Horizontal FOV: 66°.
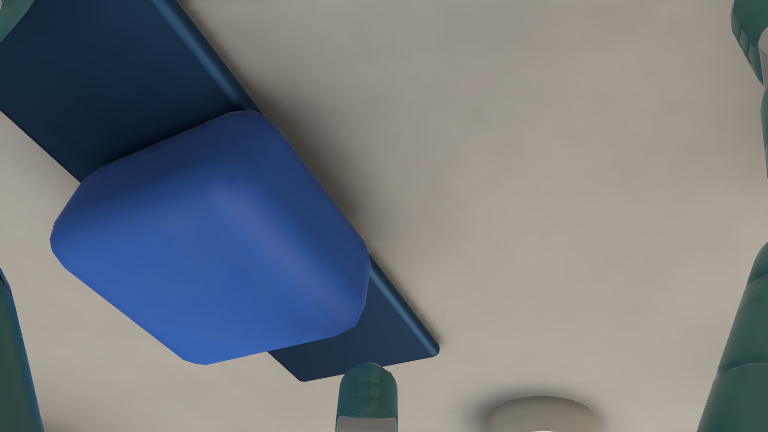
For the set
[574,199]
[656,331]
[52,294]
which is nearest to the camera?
[574,199]

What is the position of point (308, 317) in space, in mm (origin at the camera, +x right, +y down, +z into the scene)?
(-24, 32, 190)

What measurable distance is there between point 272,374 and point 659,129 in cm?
22.6

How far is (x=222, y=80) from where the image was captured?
0.591ft

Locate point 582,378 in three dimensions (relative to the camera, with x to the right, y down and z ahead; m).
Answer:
(0.098, 0.080, 0.294)

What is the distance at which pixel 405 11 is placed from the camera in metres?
0.17

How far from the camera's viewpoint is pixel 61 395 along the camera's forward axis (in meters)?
0.36

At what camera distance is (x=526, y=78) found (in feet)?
0.59

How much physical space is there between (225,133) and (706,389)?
261 mm

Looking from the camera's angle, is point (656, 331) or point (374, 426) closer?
point (374, 426)

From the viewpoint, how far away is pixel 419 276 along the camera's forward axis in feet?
0.82

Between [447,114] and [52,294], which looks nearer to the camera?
[447,114]

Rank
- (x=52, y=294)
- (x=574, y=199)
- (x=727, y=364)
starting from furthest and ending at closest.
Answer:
(x=52, y=294), (x=574, y=199), (x=727, y=364)

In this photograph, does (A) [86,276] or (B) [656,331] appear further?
(B) [656,331]

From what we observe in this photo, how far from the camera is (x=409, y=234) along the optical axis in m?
0.23

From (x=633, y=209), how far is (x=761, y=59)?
12.6 cm

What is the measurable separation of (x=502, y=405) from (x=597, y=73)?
20.2 centimetres

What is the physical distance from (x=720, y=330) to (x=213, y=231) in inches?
8.60

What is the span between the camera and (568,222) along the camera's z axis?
220mm

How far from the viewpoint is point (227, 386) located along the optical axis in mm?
332

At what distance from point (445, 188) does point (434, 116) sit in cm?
3.1

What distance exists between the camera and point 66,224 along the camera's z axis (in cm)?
18.0

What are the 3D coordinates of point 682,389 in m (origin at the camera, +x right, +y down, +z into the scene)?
(0.147, 0.086, 0.293)
